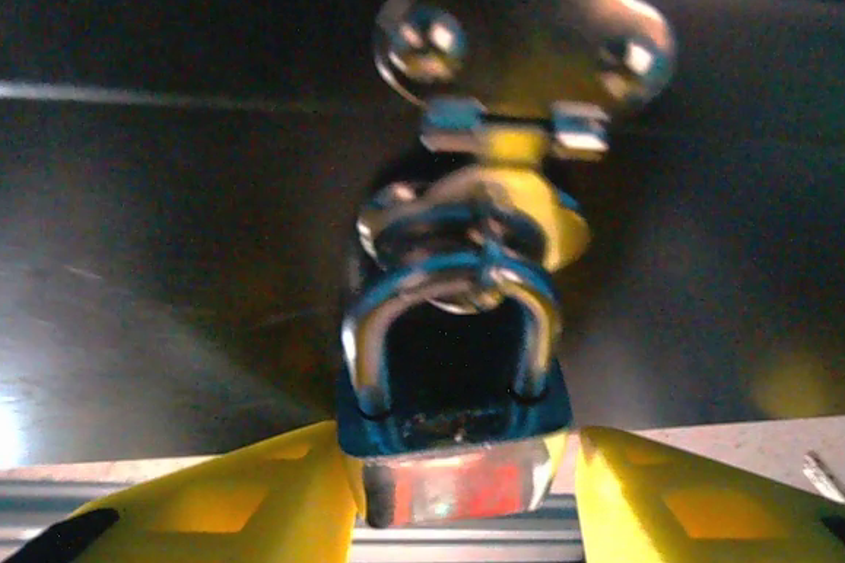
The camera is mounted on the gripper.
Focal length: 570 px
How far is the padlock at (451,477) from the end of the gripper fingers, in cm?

1.4

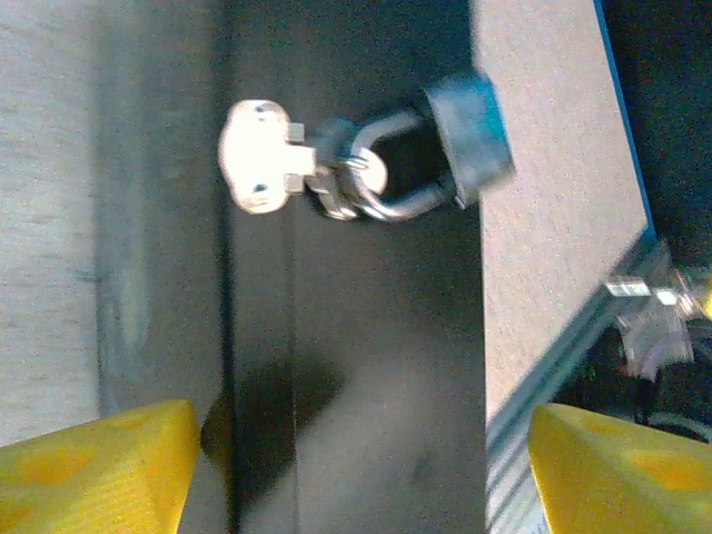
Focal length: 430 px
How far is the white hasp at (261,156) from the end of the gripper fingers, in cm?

6.2

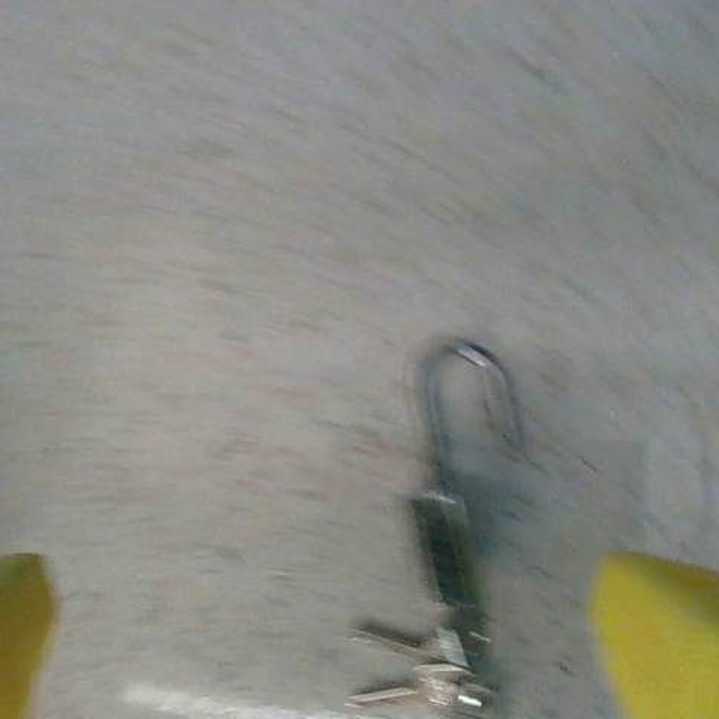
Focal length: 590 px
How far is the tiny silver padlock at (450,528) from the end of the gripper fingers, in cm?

7.4

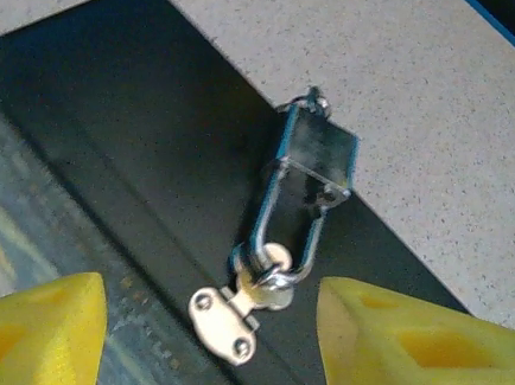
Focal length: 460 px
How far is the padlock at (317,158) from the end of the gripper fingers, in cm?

7.7

